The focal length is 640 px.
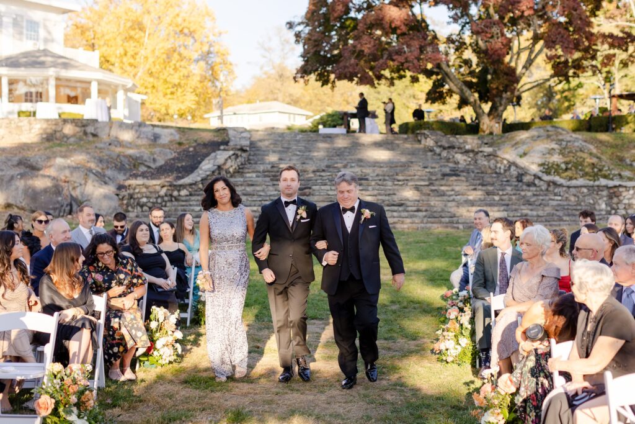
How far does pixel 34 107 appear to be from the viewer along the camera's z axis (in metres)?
31.0

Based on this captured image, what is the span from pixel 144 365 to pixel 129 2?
3781cm

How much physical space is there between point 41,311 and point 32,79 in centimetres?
3106

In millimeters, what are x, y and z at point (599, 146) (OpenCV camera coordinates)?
(10681, -2462, 24281)

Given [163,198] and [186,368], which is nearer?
[186,368]

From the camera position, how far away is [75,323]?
5.38 meters

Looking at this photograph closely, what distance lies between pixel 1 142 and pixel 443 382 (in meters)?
22.0

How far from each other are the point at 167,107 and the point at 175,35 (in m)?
4.89

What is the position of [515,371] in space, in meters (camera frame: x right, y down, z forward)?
(1.36, 1.10, 4.44)

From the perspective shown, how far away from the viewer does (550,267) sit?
18.0 ft

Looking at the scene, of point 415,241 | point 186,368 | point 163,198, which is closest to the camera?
point 186,368

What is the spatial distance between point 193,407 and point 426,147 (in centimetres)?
2083

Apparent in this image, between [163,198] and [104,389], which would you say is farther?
[163,198]

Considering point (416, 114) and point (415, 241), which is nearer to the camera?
point (415, 241)

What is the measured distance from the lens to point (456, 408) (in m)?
5.35

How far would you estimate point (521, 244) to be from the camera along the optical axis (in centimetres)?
544

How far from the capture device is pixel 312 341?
7.55 metres

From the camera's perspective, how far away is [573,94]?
149 feet

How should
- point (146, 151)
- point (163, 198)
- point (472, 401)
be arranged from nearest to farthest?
point (472, 401), point (163, 198), point (146, 151)

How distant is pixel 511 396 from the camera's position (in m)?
4.38

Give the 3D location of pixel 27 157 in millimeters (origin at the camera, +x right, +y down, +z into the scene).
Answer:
(-9368, -1743, 20750)

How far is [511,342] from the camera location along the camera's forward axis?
533 centimetres

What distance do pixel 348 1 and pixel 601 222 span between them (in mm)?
14314
